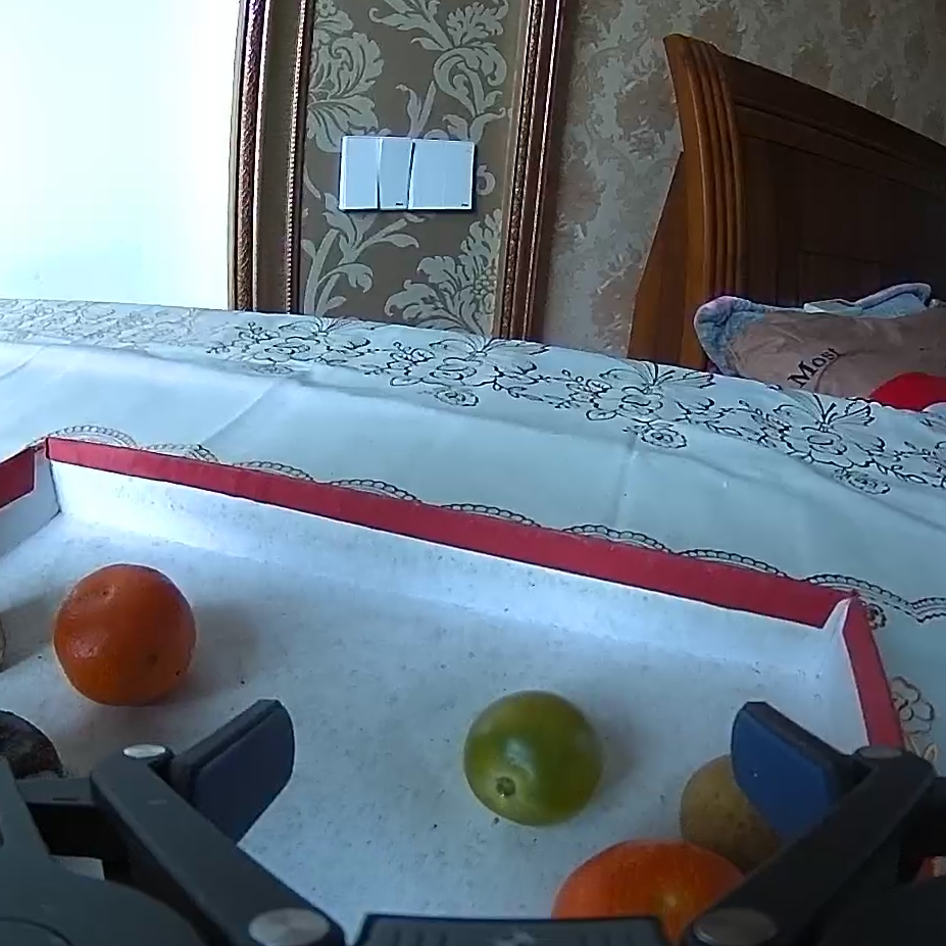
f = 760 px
Question: Along the camera's left-right direction, which way would the green fruit at x=532, y=755 have to move to get closer to the small tan fruit at x=718, y=820: left or right?
Answer: right

Question: A vertical line starts at the photo's centre and slides sideways. To reach a side edge without ever crossing the small tan fruit at x=718, y=820, which way should it slide, right or left?
Answer: left

